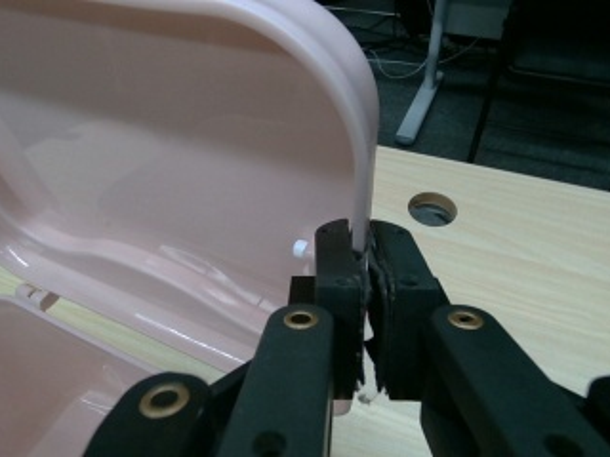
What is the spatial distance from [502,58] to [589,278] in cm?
89.7

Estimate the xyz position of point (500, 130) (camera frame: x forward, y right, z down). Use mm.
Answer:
(1497, 724, -363)

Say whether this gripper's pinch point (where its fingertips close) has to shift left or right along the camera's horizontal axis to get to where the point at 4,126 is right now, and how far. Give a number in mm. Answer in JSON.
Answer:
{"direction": "left", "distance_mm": 159}

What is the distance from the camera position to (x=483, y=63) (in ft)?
5.87

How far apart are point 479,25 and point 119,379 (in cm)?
158.9

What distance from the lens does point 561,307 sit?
0.34m

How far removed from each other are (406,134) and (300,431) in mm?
1519

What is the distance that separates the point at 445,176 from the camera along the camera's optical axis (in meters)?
0.45

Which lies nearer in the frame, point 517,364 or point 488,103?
point 517,364

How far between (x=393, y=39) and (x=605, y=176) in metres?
1.14

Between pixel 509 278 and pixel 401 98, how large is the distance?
4.742 feet

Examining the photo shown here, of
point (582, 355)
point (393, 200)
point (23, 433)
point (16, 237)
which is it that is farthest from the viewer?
point (393, 200)

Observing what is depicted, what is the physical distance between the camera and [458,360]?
0.198 ft

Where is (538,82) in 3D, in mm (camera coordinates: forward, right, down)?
(1030, 599, -374)

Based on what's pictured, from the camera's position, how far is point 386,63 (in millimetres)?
1857

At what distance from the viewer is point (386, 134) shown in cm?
152.3

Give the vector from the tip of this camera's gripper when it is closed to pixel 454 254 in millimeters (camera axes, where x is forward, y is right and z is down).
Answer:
(270, 126, 18)

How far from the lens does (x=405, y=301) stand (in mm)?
76

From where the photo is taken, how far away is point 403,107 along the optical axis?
5.340 feet

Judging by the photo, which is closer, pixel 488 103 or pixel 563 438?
pixel 563 438

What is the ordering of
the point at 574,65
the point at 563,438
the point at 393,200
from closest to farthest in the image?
the point at 563,438 → the point at 393,200 → the point at 574,65

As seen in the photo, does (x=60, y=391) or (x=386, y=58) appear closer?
(x=60, y=391)

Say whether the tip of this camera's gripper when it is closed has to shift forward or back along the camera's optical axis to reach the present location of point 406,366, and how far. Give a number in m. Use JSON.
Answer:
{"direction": "back", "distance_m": 0.033}

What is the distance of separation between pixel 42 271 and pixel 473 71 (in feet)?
6.24

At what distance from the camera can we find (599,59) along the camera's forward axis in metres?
0.98

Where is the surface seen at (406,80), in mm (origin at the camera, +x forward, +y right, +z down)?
(1750, 438, -631)

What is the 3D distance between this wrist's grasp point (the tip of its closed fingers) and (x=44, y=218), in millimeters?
197
